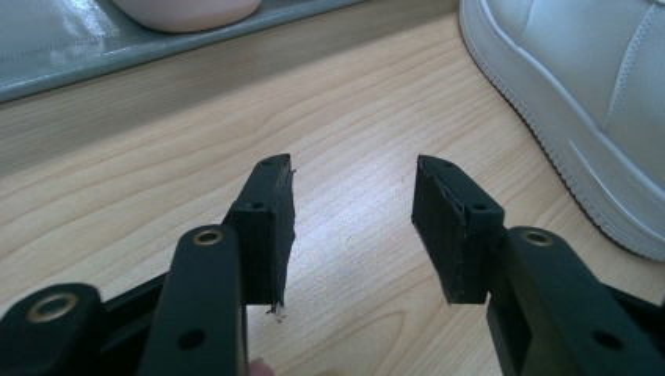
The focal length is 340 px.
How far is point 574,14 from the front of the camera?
0.205m

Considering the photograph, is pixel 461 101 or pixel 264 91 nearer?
pixel 264 91

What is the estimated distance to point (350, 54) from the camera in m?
0.244

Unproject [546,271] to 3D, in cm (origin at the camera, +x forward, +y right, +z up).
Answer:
(6.3, 4.0, -1.6)

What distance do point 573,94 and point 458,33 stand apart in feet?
0.389

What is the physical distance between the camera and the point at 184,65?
0.208 meters

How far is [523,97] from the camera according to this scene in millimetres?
234

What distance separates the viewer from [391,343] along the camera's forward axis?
145mm

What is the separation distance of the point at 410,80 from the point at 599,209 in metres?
0.140

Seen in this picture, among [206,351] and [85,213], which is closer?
[206,351]

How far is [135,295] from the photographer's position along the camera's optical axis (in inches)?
2.63

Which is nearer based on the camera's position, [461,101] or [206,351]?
[206,351]

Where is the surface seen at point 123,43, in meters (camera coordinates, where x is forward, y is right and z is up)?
(0.201, -0.125, 0.086)

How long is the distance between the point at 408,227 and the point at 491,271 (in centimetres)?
9.6

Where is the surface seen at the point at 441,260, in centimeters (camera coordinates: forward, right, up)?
(9.1, 2.9, -2.0)

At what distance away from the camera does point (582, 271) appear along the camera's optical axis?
0.207 ft

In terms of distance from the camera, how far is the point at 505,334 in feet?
0.232

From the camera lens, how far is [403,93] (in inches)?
9.13

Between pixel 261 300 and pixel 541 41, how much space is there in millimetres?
239

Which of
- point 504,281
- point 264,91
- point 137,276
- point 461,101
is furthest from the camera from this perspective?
point 461,101

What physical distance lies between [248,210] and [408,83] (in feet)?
0.633

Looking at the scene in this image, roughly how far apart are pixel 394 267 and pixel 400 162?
0.212ft

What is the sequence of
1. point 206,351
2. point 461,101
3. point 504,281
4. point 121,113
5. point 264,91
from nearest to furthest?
point 206,351 < point 504,281 < point 121,113 < point 264,91 < point 461,101
